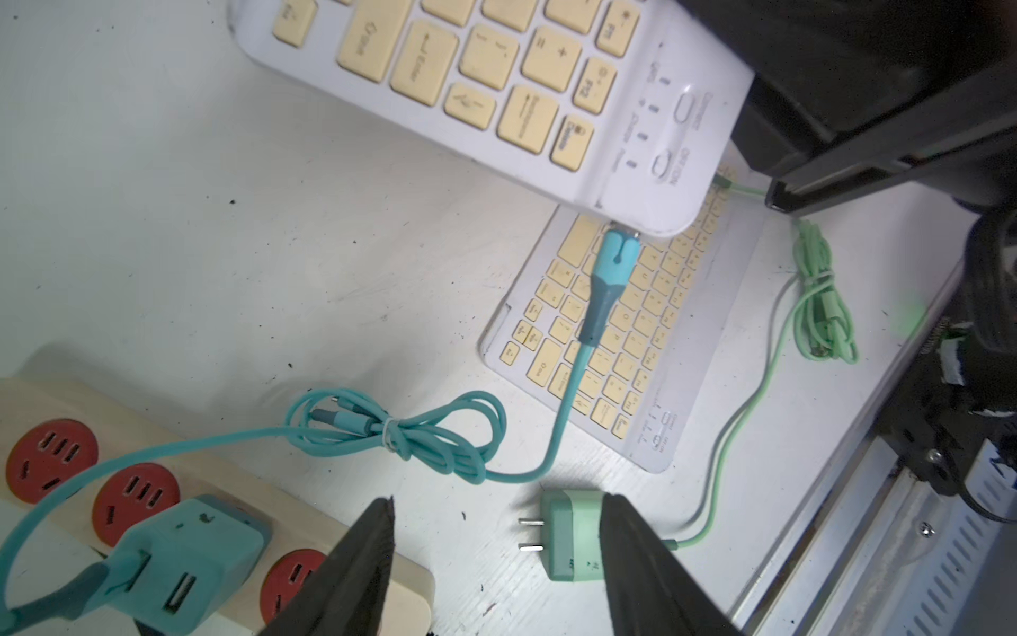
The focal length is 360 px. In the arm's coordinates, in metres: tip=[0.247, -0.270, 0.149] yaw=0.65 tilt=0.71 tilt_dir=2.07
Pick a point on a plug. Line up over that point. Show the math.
Plug: pixel (570, 509)
Spot straight below the gripper: (475, 450)
Error right in the picture ~ 0.055 m
Error up in the picture ~ -0.029 m
Picture right, in the arm's axes = (cos(yaw), sin(yaw)) = (cos(0.65), sin(0.65)) = (0.796, 0.605)
Picture up, in the arm's axes = (-sin(yaw), cos(yaw)) = (-0.605, 0.796)
Move = error right * picture right + error up * picture up = 0.055 * (0.796, 0.605) + (-0.029) * (-0.605, 0.796) = (0.061, 0.010) m
New position = tip + move = (0.247, -0.270) + (0.061, 0.010) = (0.308, -0.260) m
Distance to move = sqrt(0.061**2 + 0.010**2) = 0.062 m
Lined up before moving (within 0.02 m)? 0.062 >= 0.02, so no
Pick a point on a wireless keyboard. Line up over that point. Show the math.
Wireless keyboard: pixel (588, 96)
Spot straight below the gripper: (475, 450)
Error right in the picture ~ 0.021 m
Error up in the picture ~ 0.104 m
Picture right, in the arm's axes = (cos(yaw), sin(yaw)) = (cos(0.65), sin(0.65)) = (0.796, 0.605)
Picture up, in the arm's axes = (-sin(yaw), cos(yaw)) = (-0.605, 0.796)
Move = error right * picture right + error up * picture up = 0.021 * (0.796, 0.605) + 0.104 * (-0.605, 0.796) = (-0.046, 0.095) m
New position = tip + move = (0.247, -0.270) + (-0.046, 0.095) = (0.201, -0.175) m
Distance to move = sqrt((-0.046)**2 + 0.095**2) = 0.106 m
Lined up before moving (within 0.02 m)? 0.106 >= 0.02, so no
